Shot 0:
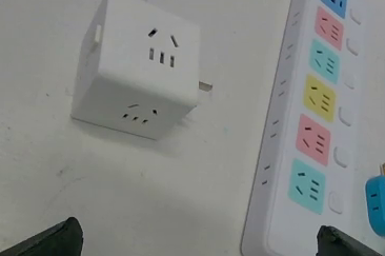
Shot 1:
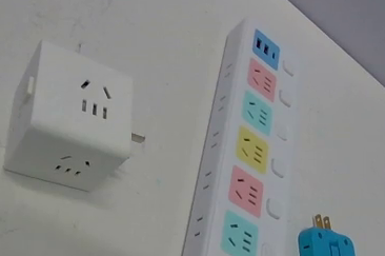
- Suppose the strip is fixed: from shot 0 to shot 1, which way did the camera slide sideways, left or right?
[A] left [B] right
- [B]
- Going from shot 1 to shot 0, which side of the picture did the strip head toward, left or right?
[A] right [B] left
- [A]
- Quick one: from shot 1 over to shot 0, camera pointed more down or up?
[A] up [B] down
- [B]
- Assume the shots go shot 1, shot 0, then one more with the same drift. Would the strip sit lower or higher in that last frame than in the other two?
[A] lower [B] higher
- [B]
